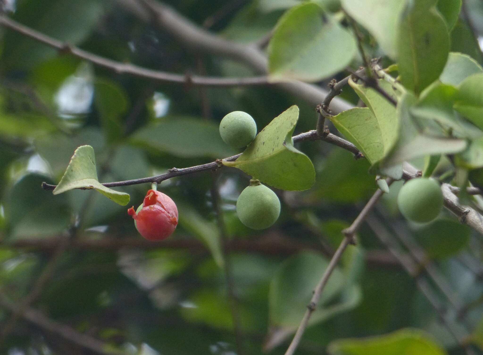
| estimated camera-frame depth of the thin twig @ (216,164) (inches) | 6.7 |
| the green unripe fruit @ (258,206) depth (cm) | 17.8 |
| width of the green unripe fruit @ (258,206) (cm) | 1.2 |
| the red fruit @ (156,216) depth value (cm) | 17.6 |
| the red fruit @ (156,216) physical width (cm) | 1.1 |
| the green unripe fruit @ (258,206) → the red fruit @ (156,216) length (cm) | 2.3 |
